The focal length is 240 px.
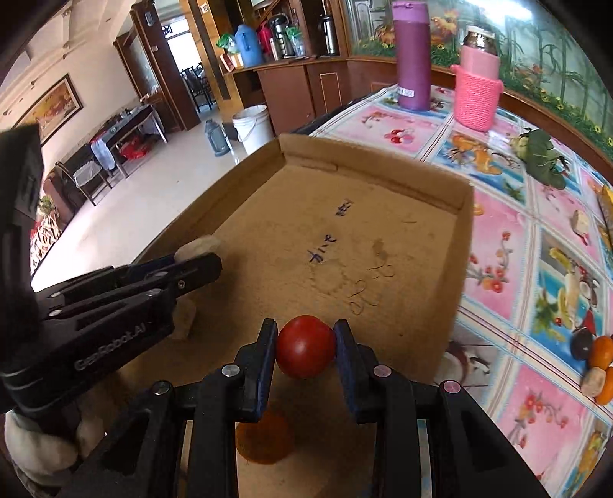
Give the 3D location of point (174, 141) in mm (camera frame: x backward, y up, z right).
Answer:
(-2681, 1773, -1845)

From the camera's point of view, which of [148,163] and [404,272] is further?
[148,163]

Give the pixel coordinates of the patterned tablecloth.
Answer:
[517, 238]

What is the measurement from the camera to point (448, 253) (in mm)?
153

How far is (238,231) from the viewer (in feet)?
0.67

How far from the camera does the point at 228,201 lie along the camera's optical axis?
216 mm

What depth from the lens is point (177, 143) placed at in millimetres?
2573

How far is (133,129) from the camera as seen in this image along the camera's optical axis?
7.366 feet

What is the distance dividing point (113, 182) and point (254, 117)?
2.76 m

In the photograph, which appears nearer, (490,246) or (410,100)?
(490,246)

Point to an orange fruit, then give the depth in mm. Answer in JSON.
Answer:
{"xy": [264, 441], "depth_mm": 87}

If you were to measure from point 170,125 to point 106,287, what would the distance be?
4107mm

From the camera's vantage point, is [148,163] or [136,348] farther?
[148,163]

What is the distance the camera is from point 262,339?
97mm

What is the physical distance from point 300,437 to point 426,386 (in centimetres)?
8.0

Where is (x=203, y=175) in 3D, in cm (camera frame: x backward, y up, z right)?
(-180.6, 76.8, -86.1)

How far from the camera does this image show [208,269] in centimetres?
13.9

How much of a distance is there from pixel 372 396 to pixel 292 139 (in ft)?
0.81

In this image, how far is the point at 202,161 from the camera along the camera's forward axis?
1.99m

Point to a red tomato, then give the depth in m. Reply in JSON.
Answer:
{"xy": [305, 346], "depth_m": 0.102}
